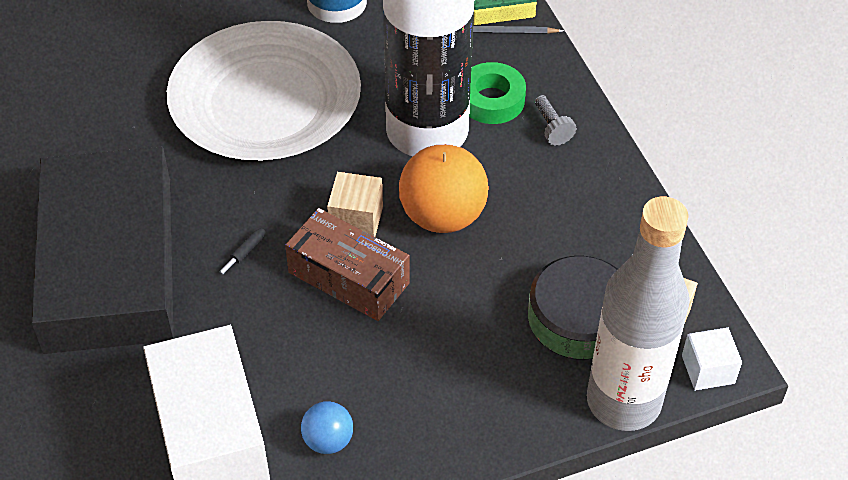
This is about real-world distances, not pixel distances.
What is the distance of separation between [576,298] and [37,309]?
0.43 m

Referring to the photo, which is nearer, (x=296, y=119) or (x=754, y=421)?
(x=296, y=119)

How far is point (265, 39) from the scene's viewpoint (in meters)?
1.34

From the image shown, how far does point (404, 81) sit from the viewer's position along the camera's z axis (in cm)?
119.3

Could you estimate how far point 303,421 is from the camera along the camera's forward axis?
3.477ft

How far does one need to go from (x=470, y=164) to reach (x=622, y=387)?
0.794 ft

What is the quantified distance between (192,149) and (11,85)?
0.20m

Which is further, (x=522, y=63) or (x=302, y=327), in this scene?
(x=522, y=63)

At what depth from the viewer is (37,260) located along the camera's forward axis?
113.2 centimetres

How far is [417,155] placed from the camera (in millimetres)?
1183

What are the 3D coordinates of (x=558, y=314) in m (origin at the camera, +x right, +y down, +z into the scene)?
(0.107, 0.059, 1.115)

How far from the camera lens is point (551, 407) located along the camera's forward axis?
1.10m

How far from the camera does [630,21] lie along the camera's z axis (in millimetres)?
2726

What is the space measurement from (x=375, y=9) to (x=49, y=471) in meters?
0.57

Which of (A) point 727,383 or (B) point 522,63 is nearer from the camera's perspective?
(A) point 727,383

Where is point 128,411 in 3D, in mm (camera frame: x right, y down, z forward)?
(-232, 135, 1098)

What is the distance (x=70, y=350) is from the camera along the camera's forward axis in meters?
1.13
